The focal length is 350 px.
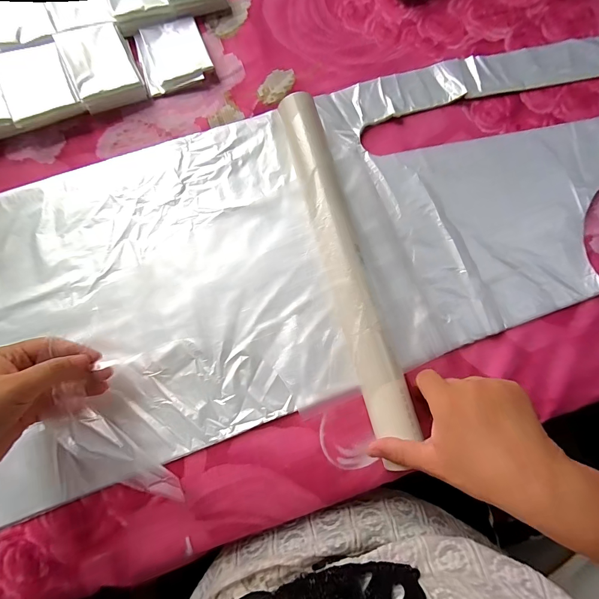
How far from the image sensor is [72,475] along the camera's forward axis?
0.31 metres

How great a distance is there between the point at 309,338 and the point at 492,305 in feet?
0.60

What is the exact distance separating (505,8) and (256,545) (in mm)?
650

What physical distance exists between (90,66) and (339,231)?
0.31m

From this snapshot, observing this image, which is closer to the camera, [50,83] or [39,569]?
[39,569]

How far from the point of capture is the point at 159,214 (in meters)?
0.36

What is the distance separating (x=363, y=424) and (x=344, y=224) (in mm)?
186

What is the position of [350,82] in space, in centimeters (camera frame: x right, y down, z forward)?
(5.7, -24.3, 39.6)

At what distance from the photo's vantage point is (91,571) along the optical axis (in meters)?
0.29

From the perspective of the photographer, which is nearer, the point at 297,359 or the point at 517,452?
the point at 517,452

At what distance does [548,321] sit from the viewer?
34.7 cm

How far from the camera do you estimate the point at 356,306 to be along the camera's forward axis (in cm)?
30.8

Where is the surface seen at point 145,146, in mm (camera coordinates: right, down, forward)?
(-164, -163, 375)

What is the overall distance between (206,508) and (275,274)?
0.22 metres

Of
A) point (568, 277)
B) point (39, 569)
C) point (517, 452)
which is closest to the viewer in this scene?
point (517, 452)

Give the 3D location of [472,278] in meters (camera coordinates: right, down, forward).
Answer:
(0.172, -0.021, 0.348)

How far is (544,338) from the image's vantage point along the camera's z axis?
341 mm

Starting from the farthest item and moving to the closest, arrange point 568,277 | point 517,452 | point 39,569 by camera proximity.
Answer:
point 568,277
point 39,569
point 517,452

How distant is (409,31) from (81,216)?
1.390 feet

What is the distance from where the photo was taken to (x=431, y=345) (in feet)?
1.05

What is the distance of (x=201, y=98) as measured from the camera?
1.282 ft

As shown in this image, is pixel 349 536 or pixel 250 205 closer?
pixel 349 536

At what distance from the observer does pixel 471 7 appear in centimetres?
42.0
